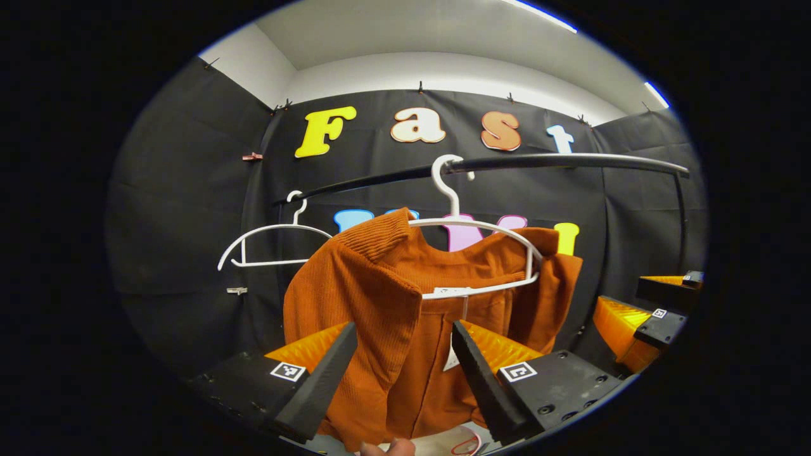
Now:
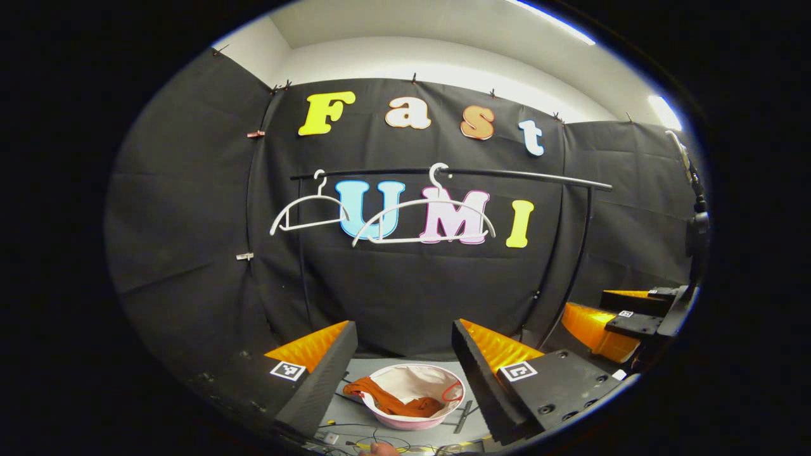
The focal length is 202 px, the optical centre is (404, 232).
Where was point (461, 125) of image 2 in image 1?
[482, 136]
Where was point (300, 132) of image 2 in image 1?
[297, 154]
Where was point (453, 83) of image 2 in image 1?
[464, 90]
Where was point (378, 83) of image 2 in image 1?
[381, 95]
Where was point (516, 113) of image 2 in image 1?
[541, 118]
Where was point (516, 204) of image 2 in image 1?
[559, 227]
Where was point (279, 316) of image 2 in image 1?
hidden
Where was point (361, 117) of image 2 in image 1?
[363, 133]
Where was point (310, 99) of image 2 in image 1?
[309, 117]
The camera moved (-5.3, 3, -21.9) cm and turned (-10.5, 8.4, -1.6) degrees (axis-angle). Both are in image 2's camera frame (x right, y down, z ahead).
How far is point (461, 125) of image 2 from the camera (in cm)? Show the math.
Same point in image 1: (482, 136)
Lens distortion: too large to triangulate
Estimated depth: about 93.0 cm
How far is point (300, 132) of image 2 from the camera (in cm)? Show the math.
Same point in image 1: (297, 154)
Lens distortion: too large to triangulate
Estimated depth: about 86.6 cm
